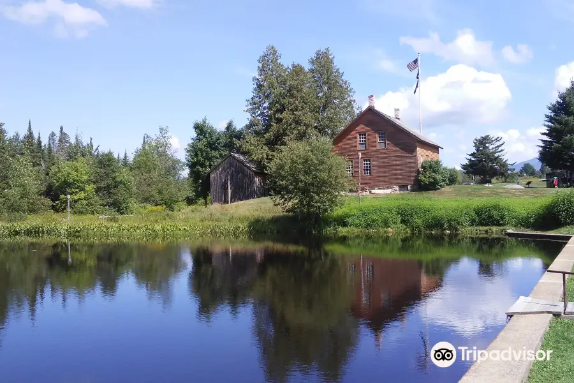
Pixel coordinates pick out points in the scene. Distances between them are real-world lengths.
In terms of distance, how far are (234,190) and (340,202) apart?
16627mm

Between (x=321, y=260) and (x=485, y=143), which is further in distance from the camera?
(x=485, y=143)

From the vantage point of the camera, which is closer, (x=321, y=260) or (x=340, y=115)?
(x=321, y=260)

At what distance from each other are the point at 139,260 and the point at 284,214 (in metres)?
15.7

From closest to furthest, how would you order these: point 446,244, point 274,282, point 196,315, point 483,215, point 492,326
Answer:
point 492,326 < point 196,315 < point 274,282 < point 446,244 < point 483,215

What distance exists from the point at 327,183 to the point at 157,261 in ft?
47.1

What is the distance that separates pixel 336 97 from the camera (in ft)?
193

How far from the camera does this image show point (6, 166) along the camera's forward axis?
153 ft

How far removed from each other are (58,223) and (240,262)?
69.0 ft

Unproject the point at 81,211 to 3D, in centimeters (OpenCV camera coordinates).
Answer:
(-2013, 197, 4612)

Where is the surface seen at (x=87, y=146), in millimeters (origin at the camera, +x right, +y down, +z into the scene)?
(-28627, -6458, 67688)

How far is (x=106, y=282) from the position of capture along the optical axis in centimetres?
1834

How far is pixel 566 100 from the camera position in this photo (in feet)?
154

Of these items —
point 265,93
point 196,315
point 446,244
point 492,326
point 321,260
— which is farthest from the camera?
point 265,93

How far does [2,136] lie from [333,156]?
39.4m

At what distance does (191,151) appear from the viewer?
2319 inches

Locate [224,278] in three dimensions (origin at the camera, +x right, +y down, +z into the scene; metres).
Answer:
(-2.45, 3.39, 18.34)

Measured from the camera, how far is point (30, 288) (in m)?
17.4

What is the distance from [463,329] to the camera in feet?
36.2

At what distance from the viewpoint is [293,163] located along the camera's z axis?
3419cm

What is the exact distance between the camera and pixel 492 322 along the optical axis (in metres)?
11.4

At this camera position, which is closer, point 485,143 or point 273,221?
point 273,221

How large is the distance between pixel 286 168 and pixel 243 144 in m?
16.7
